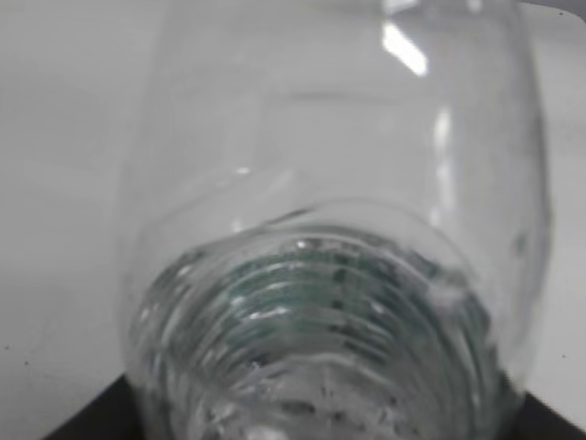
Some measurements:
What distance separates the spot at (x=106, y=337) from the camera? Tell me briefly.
Approximately 16.2 cm.

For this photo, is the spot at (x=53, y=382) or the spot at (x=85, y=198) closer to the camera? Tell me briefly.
The spot at (x=53, y=382), by the look of it.

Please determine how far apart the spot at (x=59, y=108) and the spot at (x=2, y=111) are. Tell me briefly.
Approximately 2.3 cm.

